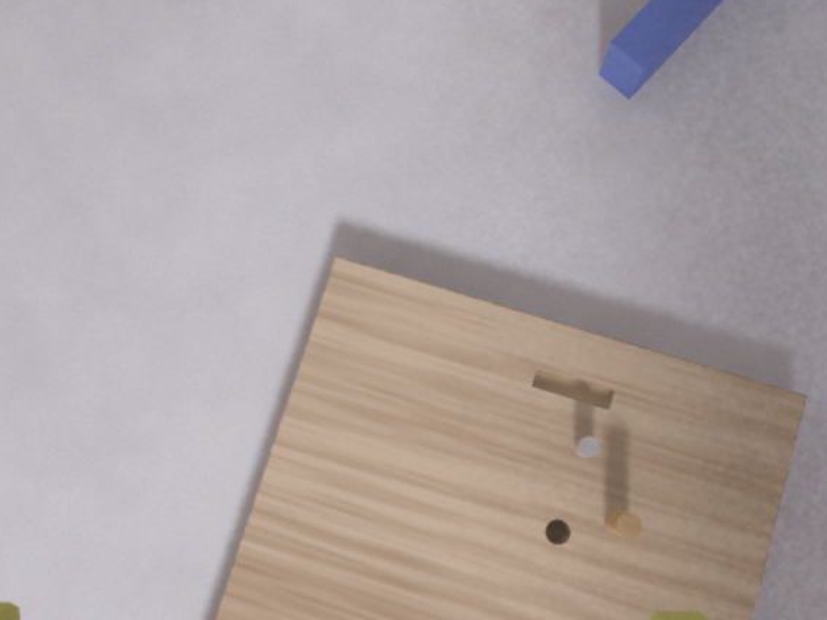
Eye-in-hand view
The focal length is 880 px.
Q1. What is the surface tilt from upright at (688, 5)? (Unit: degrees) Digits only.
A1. 89

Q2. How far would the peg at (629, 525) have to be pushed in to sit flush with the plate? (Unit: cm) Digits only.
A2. 1.8

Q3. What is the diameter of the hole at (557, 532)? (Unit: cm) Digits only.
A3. 0.7

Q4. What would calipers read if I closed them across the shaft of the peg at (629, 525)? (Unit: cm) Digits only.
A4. 0.6

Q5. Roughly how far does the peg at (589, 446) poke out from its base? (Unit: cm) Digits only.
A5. 1.0

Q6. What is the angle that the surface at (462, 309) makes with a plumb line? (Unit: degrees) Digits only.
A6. 90

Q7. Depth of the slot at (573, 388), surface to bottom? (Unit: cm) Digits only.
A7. 0.3

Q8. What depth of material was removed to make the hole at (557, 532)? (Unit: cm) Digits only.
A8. 1.0

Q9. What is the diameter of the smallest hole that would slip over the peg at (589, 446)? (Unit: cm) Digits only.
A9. 0.5

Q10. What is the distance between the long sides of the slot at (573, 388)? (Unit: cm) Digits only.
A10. 0.6

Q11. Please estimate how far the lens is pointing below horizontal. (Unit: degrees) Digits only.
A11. 80

